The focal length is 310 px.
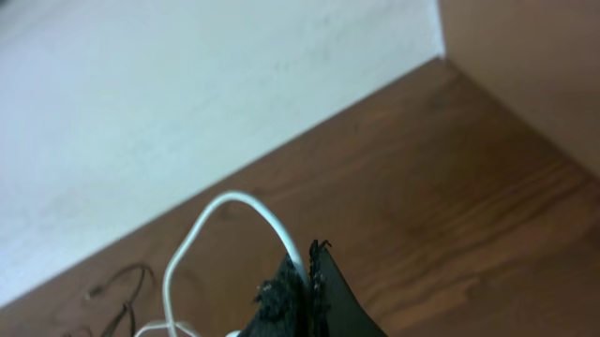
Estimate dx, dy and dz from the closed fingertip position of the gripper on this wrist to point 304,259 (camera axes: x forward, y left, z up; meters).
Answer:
(0.328, -0.010, -0.094)

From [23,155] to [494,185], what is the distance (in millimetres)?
664

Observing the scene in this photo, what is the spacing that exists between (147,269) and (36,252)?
266mm

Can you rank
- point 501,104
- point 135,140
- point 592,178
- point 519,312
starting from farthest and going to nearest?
point 135,140, point 501,104, point 592,178, point 519,312

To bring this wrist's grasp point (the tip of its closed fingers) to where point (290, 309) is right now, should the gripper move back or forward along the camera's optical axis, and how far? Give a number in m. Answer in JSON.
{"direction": "back", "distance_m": 0.029}

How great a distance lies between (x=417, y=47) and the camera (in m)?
0.49

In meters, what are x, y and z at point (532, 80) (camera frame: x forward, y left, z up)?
(0.343, -0.269, 0.099)

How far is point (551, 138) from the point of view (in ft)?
1.18

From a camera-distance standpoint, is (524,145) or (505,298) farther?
(524,145)

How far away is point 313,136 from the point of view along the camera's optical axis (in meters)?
0.55

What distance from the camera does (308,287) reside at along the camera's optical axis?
7.5cm

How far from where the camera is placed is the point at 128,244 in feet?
2.03

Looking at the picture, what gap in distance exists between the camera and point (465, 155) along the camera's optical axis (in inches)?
15.74

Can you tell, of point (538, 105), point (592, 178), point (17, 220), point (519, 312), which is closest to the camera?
point (519, 312)

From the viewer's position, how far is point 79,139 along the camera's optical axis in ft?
1.52

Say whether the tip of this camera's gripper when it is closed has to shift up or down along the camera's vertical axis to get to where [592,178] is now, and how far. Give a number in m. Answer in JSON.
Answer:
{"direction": "up", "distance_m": 0.023}

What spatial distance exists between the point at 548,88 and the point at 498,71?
7.8 centimetres

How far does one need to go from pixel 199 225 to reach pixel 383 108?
388 mm

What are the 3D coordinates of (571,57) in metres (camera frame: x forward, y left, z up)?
(0.282, -0.256, 0.103)

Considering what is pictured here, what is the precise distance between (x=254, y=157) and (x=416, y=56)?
33.5cm

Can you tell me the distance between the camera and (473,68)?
1.457ft

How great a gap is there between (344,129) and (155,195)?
37.9cm

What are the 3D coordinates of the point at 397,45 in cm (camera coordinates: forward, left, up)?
(48.2, -16.0, 19.4)

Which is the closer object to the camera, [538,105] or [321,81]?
[538,105]

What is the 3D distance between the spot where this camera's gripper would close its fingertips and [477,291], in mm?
303

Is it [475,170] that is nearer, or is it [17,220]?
[475,170]

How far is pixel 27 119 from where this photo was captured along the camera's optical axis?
0.42 m
